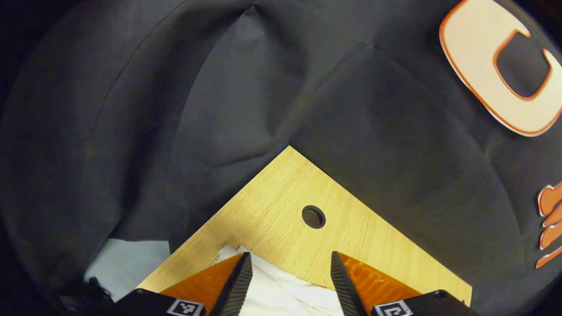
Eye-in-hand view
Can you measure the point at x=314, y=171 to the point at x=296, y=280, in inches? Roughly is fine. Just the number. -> 12
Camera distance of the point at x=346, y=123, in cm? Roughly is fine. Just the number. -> 38
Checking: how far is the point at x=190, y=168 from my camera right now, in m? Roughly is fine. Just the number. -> 0.40
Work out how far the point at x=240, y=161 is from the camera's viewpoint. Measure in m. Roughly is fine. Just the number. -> 0.42
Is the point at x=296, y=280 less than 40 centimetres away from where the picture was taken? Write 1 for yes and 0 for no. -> 1
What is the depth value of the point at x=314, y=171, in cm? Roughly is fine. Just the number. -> 48
